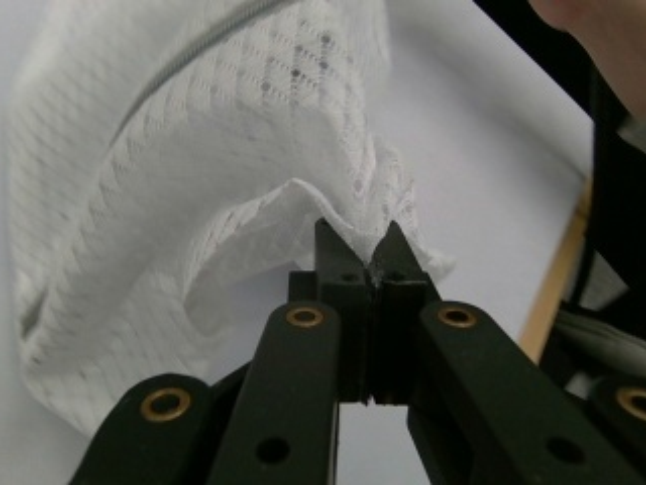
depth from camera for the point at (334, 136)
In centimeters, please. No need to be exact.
The point at (334, 136) sits about 11 cm away.

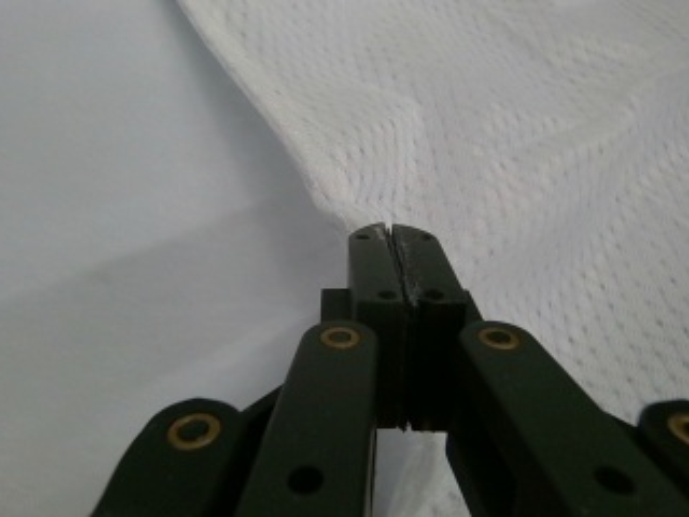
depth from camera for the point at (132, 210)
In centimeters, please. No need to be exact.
The point at (132, 210) sits about 15 cm away.

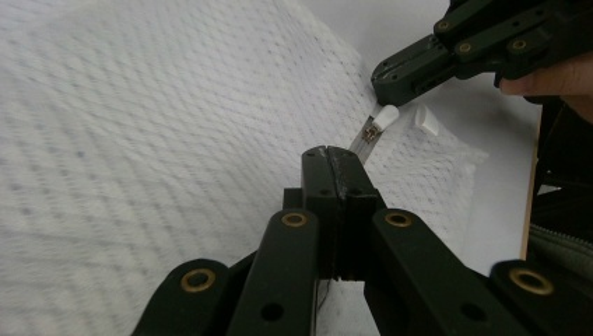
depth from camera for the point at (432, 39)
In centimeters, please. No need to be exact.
The point at (432, 39) sits about 16 cm away.

